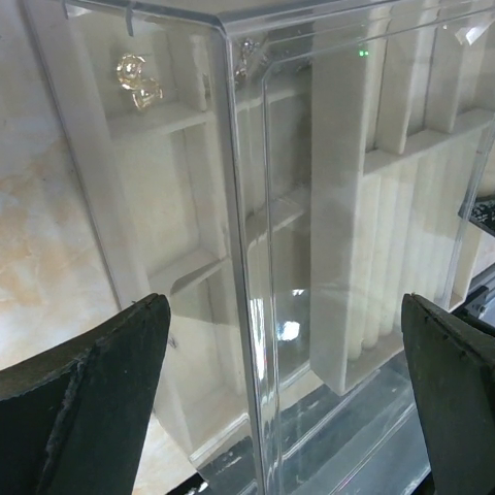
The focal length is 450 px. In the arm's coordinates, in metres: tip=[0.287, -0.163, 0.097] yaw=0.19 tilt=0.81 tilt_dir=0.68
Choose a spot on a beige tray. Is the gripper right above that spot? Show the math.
Beige tray: at (179, 196)
Going straight down, the gripper lands at: (153, 218)
Gap right in the picture ≈ 0.014 m
Gap up in the picture ≈ 0.006 m
Picture right, in the arm's axes = (cos(yaw), sin(yaw)) = (cos(0.19), sin(0.19)) = (0.982, 0.189)
Picture up, in the arm's axes = (-sin(yaw), cos(yaw)) = (-0.189, 0.982)
Move = gap right × picture right + gap up × picture up = 0.014 × (0.982, 0.189) + 0.006 × (-0.189, 0.982) = (0.013, 0.009) m
New position = tip + move = (0.287, -0.163) + (0.013, 0.009) = (0.300, -0.154) m
Distance to move = √(0.013² + 0.009²) = 0.016 m
Lined up (within 0.02 m)? 0.016 < 0.02, so yes
